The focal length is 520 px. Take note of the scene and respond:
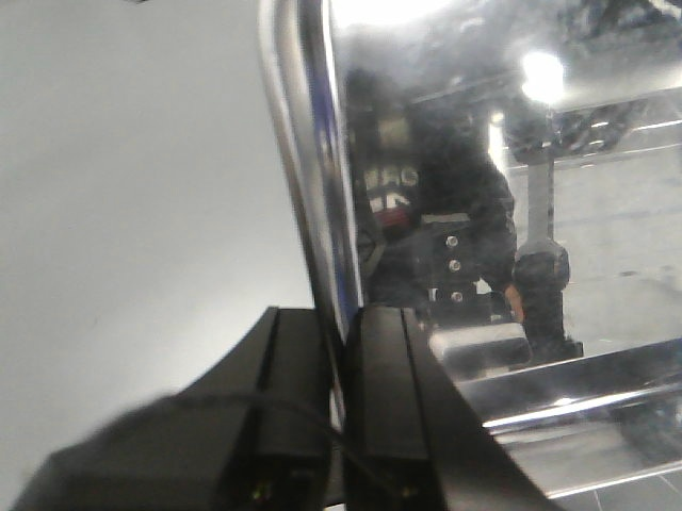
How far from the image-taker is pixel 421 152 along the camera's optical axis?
18.0 centimetres

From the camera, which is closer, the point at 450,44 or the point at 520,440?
the point at 450,44

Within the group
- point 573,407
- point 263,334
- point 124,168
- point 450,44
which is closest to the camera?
point 263,334

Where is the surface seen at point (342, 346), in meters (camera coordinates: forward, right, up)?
(0.108, 0.003, -0.024)

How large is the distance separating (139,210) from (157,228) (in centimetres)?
5.3

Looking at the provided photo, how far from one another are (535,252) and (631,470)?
0.093 m

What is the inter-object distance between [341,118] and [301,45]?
0.084ft

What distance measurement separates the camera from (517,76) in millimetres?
176

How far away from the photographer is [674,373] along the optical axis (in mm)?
215

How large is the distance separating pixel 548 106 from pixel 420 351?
0.392 feet

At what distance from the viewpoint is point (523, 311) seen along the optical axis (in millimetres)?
204

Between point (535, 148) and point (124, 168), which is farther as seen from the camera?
point (124, 168)

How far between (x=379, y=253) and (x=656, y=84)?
0.369 feet

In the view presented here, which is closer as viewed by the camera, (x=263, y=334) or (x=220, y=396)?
(x=220, y=396)

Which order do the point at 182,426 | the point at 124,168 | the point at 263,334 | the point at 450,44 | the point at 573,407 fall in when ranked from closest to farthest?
the point at 182,426 < the point at 263,334 < the point at 450,44 < the point at 573,407 < the point at 124,168

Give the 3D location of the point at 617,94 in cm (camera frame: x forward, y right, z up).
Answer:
(18.2, 9.9, 4.6)

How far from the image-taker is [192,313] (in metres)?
1.074

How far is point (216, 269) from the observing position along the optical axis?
107.7cm

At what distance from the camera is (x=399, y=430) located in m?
0.074

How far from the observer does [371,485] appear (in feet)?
0.234

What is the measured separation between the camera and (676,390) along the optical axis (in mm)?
212

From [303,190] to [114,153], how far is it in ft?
3.444

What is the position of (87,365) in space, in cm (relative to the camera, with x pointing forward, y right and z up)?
(106.3, -48.3, -27.4)
